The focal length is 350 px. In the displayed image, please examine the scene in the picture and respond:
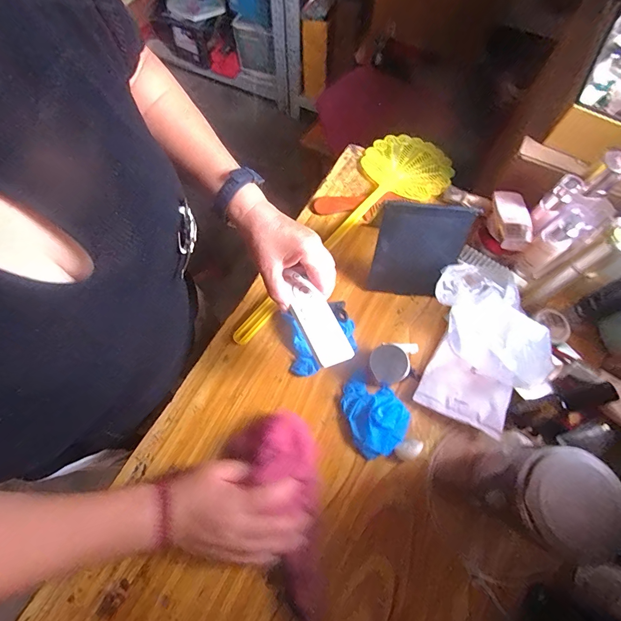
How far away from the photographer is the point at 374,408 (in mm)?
430

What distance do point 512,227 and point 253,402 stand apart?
0.414m

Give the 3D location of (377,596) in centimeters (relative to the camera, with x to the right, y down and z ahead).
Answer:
(7.2, 30.9, 38.1)

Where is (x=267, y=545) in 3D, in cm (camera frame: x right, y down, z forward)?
(-4.5, 24.7, 37.0)

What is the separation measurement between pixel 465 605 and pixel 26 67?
1.879 feet

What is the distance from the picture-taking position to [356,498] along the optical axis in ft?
1.362

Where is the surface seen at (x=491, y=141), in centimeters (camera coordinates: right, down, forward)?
(62.8, -58.8, 122.5)

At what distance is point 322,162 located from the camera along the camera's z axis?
168.6 centimetres

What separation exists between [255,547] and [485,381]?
32.9 cm

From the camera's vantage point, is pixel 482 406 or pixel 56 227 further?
pixel 482 406

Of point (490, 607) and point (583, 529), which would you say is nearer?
point (583, 529)

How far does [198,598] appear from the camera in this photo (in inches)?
14.74

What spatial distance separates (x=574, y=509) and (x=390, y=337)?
260mm

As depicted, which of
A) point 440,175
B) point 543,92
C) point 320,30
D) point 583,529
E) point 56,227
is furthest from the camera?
point 320,30

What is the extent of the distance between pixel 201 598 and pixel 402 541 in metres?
0.227

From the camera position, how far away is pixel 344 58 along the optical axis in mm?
1329

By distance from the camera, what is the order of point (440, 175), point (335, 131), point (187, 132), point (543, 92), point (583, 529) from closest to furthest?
1. point (583, 529)
2. point (187, 132)
3. point (440, 175)
4. point (543, 92)
5. point (335, 131)

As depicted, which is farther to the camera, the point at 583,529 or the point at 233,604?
the point at 233,604

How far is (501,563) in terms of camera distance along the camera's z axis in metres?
0.386

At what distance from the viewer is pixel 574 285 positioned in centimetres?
46.6

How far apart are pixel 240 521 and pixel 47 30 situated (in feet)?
1.335

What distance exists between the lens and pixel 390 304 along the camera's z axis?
0.506 meters

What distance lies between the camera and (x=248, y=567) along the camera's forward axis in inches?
15.33
